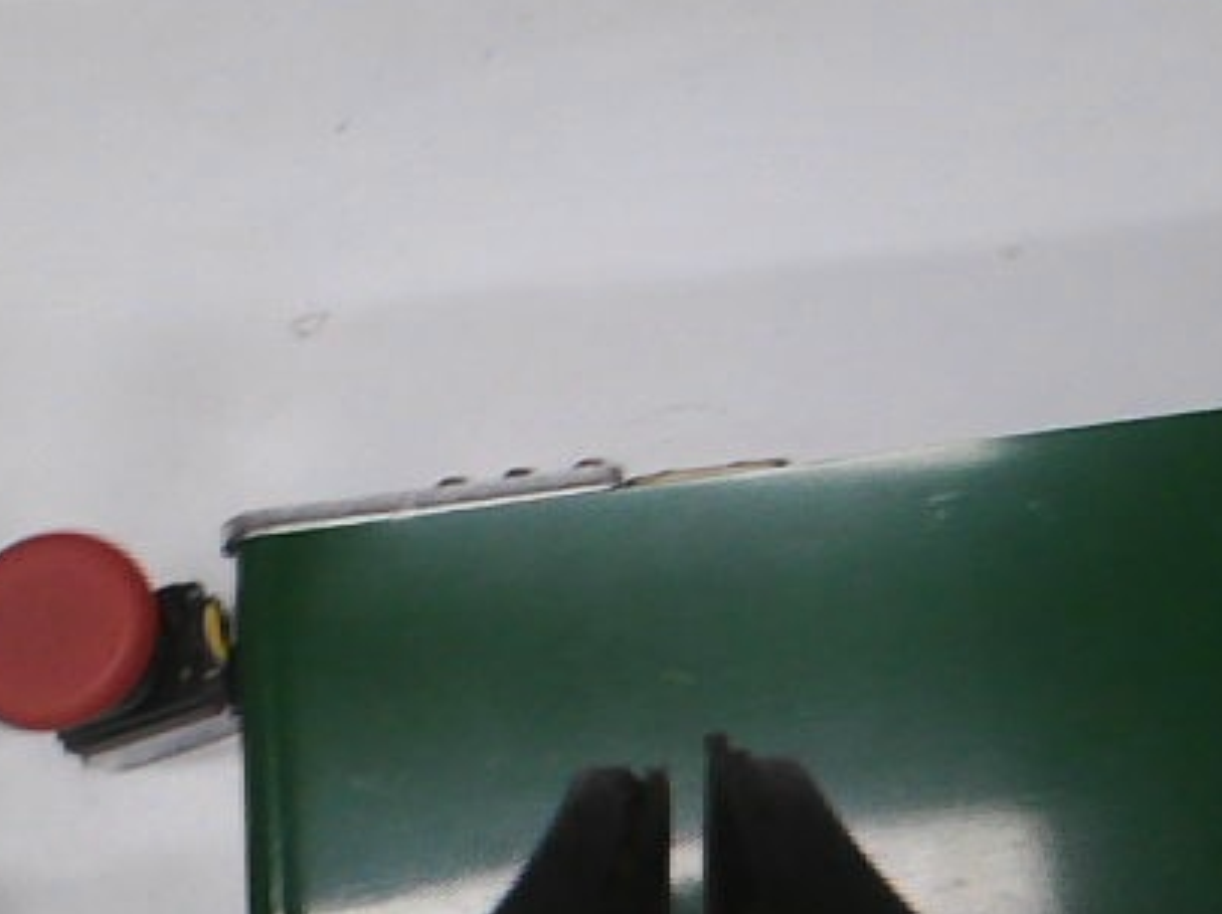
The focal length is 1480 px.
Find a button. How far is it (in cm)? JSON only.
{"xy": [58, 619], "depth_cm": 28.0}
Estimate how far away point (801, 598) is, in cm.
28.8
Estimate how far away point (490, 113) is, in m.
0.392
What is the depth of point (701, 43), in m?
0.397
